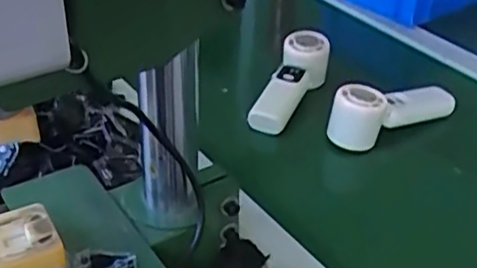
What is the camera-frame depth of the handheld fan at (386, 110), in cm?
71.7
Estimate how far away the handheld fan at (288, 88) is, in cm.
76.0
